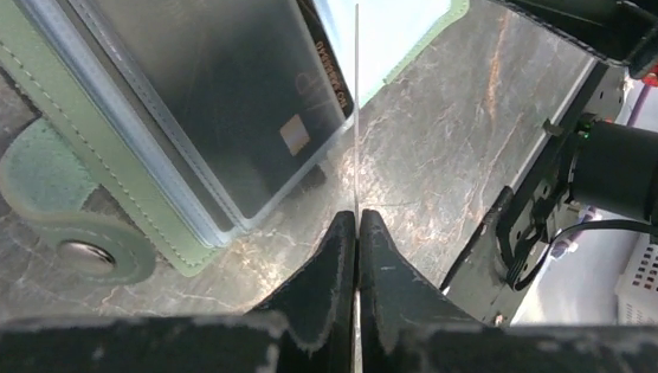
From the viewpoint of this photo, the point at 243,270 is 176 mm away.
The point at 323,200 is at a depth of 195 mm.
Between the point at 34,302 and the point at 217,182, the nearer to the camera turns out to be the point at 34,302.
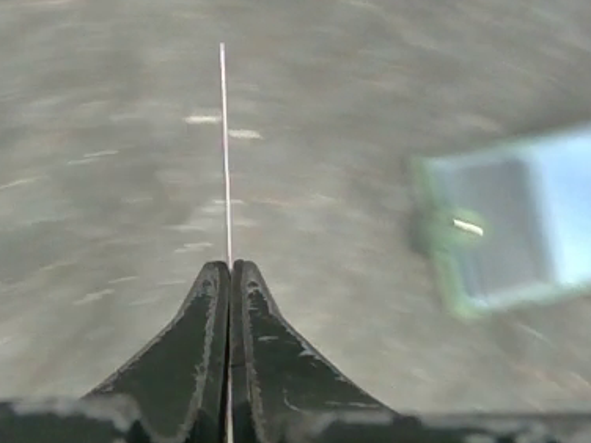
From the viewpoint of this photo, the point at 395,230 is 435 mm away.
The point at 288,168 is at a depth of 414 mm.
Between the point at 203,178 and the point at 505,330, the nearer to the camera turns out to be the point at 203,178.
